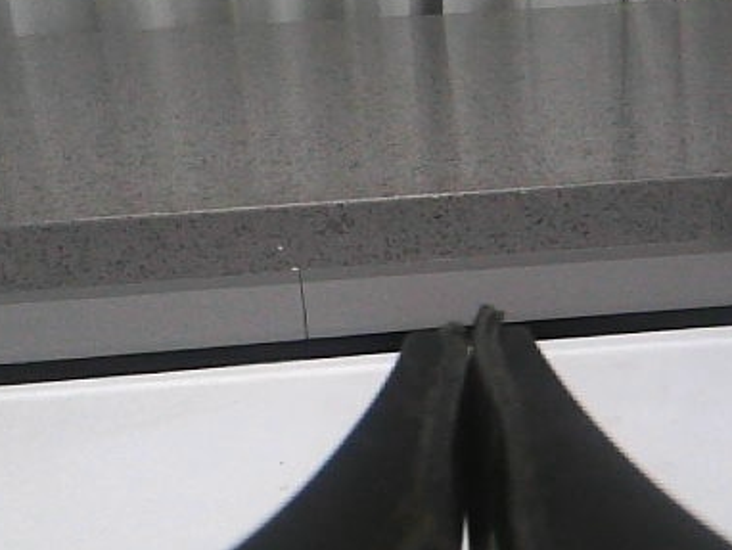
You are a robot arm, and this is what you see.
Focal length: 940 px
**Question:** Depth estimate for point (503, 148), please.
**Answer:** The image puts point (503, 148) at a depth of 57.9 cm.

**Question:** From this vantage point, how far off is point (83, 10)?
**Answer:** Point (83, 10) is at a depth of 112.5 cm.

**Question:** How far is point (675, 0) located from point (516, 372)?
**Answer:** The straight-line distance between point (675, 0) and point (516, 372) is 103.9 cm.

